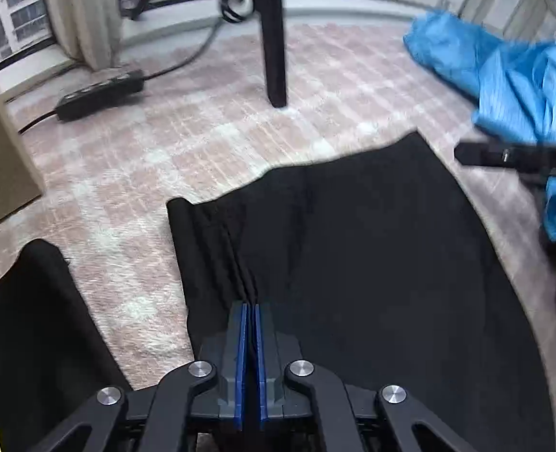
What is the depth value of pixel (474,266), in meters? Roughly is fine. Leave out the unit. 0.17
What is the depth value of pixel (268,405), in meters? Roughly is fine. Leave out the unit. 0.06
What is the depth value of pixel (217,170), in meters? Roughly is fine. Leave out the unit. 0.18
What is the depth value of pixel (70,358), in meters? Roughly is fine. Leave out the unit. 0.10
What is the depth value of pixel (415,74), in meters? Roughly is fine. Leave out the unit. 0.31
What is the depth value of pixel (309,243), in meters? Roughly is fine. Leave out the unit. 0.16
